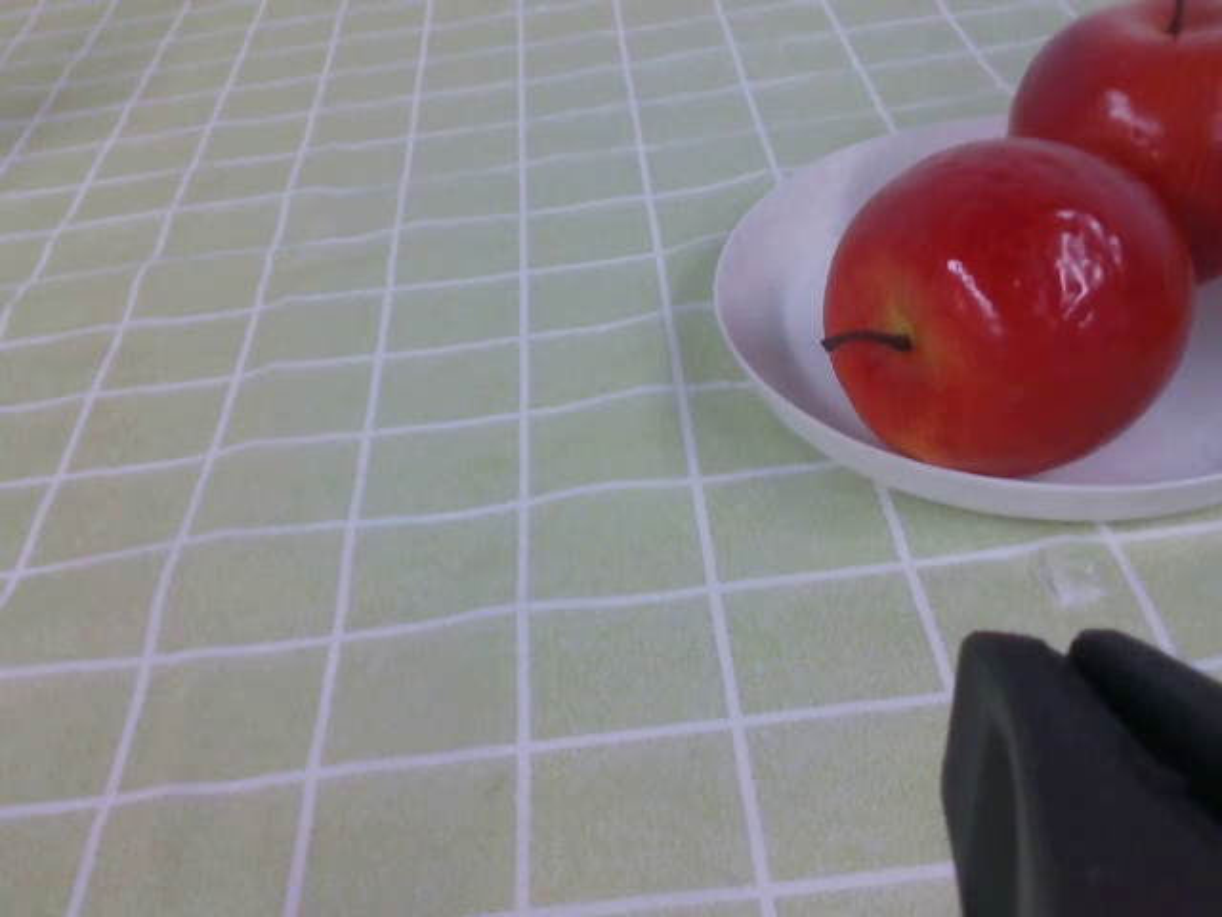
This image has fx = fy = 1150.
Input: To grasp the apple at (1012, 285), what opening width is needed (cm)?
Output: Around 8.3cm, I'd say.
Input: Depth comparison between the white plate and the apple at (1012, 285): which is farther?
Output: The white plate, it's more distant.
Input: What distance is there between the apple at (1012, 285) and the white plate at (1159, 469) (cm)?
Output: Straight line: 7.9cm.
